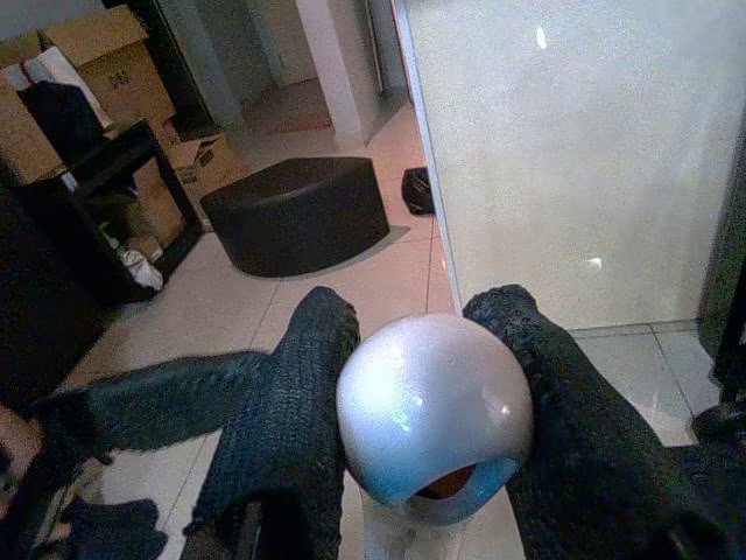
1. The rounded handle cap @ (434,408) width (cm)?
2.9 cm
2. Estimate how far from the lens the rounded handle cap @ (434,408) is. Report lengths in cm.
6.2 cm
